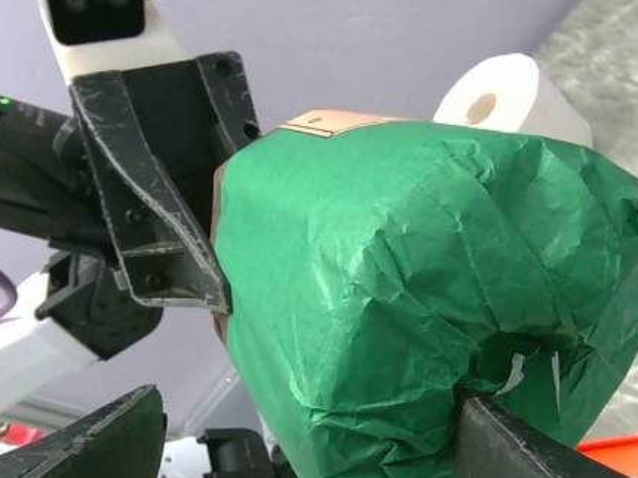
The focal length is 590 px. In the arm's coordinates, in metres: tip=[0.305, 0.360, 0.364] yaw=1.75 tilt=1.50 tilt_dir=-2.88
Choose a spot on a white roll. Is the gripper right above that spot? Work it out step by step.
White roll: pixel (503, 94)
Spot straight below the gripper: (304, 399)
Offset right in the picture ≈ -0.020 m (measured parallel to the ground, though from here the point appears right of the landing spot)
Offset up in the picture ≈ 0.383 m
Picture right, in the arm's axes = (cos(yaw), sin(yaw)) = (cos(1.75), sin(1.75)) = (-0.178, 0.984)
Picture up, in the arm's axes = (-sin(yaw), cos(yaw)) = (-0.984, -0.178)
Move = offset right · picture right + offset up · picture up = -0.020 · (-0.178, 0.984) + 0.383 · (-0.984, -0.178) = (-0.373, -0.088) m
New position = tip + move = (0.305, 0.360) + (-0.373, -0.088) = (-0.068, 0.272) m
Length of the move = √((-0.373)² + (-0.088)²) = 0.383 m
Lined up (within 0.02 m)? 0.383 ≥ 0.02, so no
